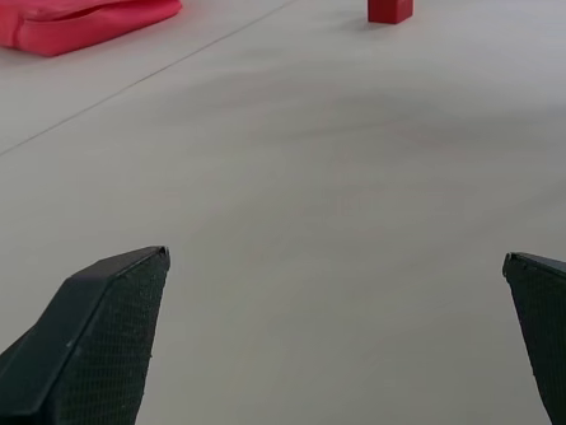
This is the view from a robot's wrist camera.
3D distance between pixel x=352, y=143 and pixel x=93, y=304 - 247 millimeters
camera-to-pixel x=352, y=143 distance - 301 millimeters
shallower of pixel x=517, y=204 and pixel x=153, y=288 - pixel x=153, y=288
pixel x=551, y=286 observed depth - 83 millimeters
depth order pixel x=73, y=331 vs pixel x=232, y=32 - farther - pixel x=232, y=32
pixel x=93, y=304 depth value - 70 millimeters
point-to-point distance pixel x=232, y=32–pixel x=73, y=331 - 534 millimeters
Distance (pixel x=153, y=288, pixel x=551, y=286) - 71 millimeters
